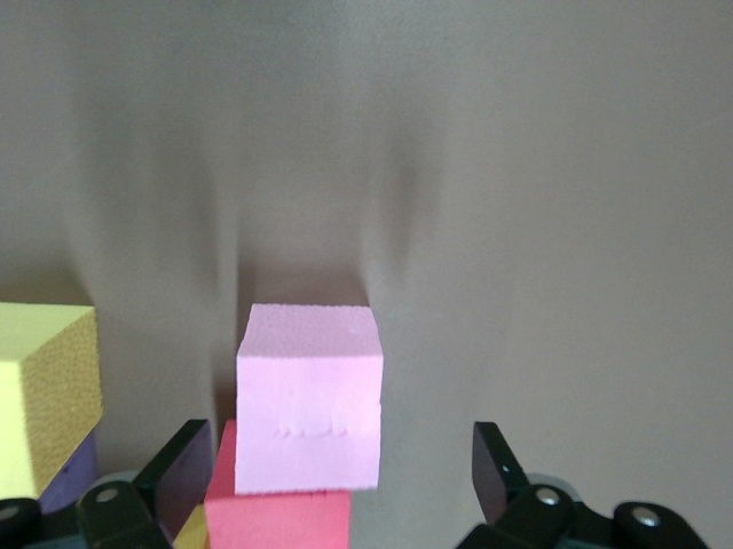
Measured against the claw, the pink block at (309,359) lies left.
